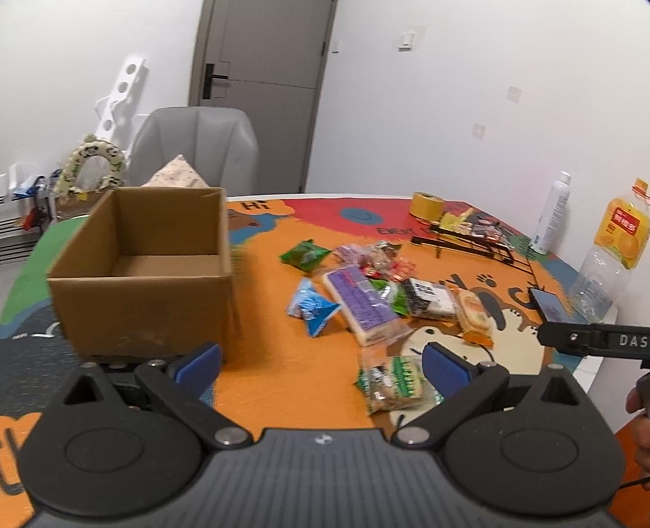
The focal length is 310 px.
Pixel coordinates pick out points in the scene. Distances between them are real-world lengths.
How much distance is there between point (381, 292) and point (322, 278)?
86 mm

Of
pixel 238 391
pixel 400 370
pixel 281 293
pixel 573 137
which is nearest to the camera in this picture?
pixel 238 391

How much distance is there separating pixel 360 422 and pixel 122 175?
1710 mm

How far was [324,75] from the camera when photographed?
73.73 inches

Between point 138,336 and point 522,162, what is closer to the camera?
point 138,336

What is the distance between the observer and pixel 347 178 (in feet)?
5.837

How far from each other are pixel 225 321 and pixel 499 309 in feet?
1.316

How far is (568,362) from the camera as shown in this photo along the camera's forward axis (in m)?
0.335

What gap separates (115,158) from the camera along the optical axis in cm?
128.9

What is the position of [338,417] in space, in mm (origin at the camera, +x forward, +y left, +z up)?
(242, -12, -130)

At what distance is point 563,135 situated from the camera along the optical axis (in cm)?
66.9

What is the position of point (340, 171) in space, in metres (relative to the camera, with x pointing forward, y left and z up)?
(1.834, -0.096, 0.559)

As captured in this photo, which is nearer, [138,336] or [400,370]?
[138,336]

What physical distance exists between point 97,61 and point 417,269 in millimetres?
2029

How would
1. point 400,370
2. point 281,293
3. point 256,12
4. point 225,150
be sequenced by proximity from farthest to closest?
1. point 256,12
2. point 225,150
3. point 281,293
4. point 400,370

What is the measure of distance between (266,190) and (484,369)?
221.6 cm

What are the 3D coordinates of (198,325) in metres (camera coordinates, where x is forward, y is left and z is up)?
(0.228, 0.099, -0.048)

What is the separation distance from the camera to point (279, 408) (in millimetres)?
239

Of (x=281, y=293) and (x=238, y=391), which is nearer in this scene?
(x=238, y=391)

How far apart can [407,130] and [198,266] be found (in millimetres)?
1214

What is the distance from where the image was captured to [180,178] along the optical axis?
0.980 m

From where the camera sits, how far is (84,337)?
0.202 metres

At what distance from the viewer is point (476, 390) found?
0.075 metres
